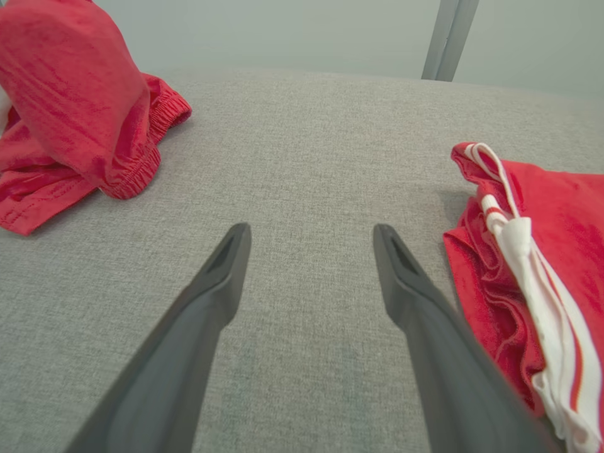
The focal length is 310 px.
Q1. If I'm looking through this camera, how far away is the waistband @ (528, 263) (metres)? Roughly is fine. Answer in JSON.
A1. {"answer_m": 0.14}

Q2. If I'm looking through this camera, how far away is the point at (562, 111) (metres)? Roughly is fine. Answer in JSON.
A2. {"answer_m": 0.33}

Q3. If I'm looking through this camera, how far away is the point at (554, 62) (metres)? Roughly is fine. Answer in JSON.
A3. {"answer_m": 0.62}

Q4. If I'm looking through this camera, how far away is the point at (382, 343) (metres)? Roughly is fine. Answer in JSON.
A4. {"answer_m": 0.15}

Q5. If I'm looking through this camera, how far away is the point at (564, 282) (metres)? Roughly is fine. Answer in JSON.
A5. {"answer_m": 0.14}

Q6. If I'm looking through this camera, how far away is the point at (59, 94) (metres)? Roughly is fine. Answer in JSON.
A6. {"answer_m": 0.16}

